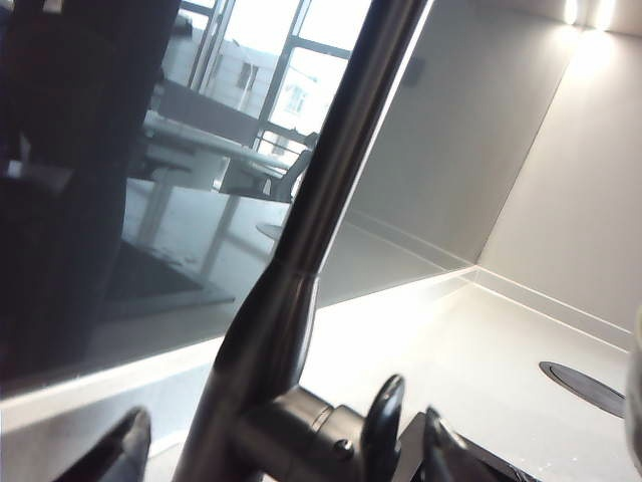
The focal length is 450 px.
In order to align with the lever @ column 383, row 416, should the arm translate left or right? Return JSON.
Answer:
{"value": "right"}
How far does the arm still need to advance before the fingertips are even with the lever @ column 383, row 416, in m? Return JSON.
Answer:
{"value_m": 0.021}
